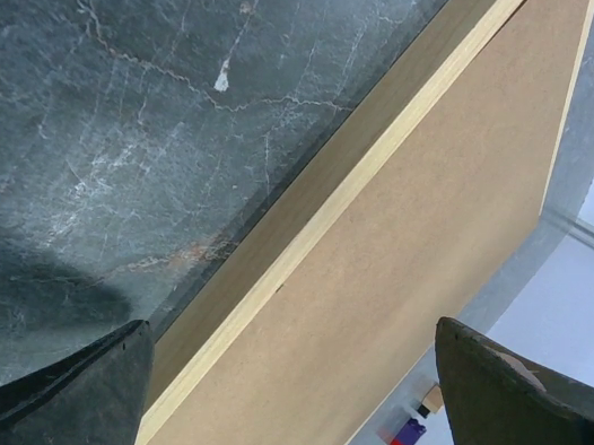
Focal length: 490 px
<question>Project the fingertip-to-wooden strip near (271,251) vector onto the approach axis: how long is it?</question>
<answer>Moving straight along its axis, the tool tip reaches the level of the wooden strip near (271,251) after 30 mm.</answer>
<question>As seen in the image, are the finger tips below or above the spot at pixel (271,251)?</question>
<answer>In the image, the finger tips are below the spot at pixel (271,251).</answer>
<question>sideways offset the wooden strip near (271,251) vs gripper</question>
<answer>Taken left-right from the claw, the wooden strip near (271,251) is located 7 mm left.</answer>
